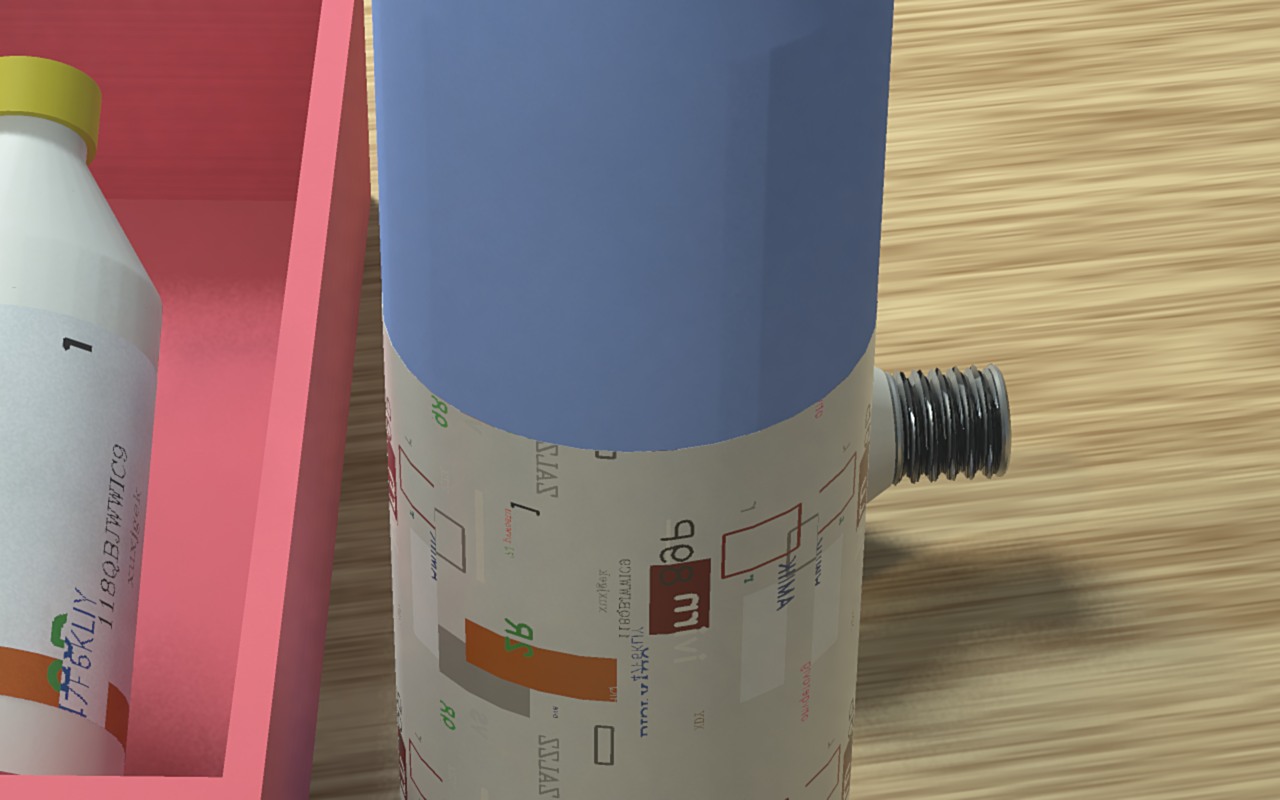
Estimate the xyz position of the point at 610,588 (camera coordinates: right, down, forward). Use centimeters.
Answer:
(-0.5, 3.3, 70.0)

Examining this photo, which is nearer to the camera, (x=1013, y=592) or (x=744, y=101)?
(x=744, y=101)

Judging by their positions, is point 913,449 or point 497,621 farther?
point 913,449

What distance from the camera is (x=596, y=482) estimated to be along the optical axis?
0.686m

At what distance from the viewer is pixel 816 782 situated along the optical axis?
75.3 cm

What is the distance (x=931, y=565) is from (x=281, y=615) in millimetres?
186

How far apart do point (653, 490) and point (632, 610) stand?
1.06 inches

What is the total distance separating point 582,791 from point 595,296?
11.2 centimetres

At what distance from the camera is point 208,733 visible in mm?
849

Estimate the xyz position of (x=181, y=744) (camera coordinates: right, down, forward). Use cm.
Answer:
(-9.6, 7.2, 84.6)

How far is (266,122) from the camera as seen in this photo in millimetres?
988

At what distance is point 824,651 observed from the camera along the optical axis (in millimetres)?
734

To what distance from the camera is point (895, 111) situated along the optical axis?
3.420 feet

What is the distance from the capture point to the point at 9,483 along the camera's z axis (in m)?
0.784

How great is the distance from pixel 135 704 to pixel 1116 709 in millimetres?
209

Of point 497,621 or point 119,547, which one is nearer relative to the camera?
point 497,621

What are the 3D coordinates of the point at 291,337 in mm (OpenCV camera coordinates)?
(-73, -13, 839)

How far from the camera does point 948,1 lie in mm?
1085

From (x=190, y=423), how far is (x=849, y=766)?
22.4 cm

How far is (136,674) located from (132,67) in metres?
0.182

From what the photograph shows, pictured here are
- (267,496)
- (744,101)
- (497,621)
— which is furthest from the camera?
(267,496)

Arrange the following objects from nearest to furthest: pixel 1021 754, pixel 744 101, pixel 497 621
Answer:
pixel 744 101
pixel 497 621
pixel 1021 754

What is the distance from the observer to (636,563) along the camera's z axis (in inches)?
27.41
